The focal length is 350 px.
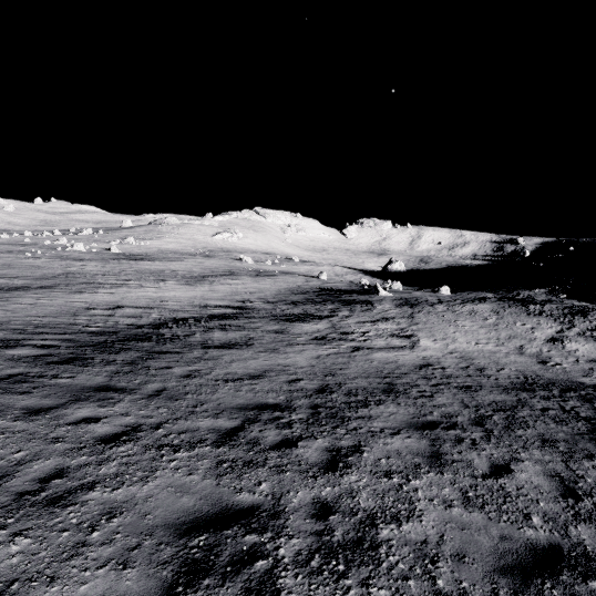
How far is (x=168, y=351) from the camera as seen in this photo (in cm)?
1317

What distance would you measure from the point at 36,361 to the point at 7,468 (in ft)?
21.2

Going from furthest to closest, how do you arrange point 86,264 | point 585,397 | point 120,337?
point 86,264 → point 120,337 → point 585,397

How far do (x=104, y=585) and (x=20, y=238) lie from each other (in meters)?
84.1

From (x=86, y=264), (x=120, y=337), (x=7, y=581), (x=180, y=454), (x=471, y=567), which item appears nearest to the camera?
(x=7, y=581)

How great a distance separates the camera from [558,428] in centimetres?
944

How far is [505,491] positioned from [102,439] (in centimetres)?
722

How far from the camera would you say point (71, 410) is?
7.45 metres

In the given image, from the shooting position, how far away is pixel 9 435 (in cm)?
614

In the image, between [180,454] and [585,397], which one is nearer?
[180,454]

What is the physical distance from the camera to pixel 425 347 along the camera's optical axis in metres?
19.0

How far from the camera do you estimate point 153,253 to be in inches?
2637

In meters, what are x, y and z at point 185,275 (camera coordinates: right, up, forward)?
(-12.89, 2.52, 39.65)

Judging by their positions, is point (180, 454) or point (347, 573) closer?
point (347, 573)

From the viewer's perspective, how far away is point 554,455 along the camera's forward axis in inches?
306

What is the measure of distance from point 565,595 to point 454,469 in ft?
8.59

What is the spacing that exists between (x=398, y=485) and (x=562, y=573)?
7.16 feet

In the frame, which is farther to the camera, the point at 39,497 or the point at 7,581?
the point at 39,497

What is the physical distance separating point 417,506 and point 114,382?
26.2ft

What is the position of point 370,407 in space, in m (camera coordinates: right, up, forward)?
(1.92, -2.96, 9.65)

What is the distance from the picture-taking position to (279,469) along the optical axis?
241 inches

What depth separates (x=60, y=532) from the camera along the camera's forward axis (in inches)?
163

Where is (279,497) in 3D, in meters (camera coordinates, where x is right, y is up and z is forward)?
(-0.29, -3.03, 5.32)
